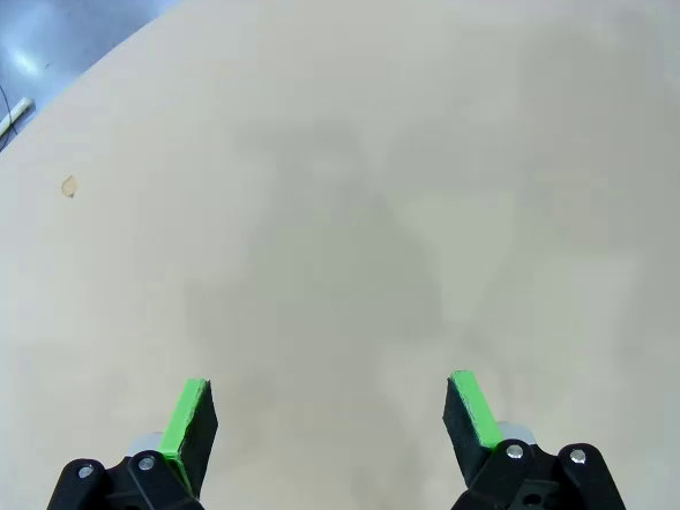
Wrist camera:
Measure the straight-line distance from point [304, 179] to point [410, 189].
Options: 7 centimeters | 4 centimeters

7 centimeters

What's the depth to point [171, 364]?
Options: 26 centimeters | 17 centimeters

26 centimeters

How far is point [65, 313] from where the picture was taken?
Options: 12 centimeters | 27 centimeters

27 centimeters

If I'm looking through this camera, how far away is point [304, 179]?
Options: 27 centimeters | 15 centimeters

27 centimeters

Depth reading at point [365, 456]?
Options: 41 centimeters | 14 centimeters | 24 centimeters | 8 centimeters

24 centimeters

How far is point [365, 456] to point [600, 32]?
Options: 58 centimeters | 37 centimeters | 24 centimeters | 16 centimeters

37 centimeters

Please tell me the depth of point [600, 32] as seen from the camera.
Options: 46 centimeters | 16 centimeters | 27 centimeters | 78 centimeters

27 centimeters

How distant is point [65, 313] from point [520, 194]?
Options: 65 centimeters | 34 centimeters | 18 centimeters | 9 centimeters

34 centimeters

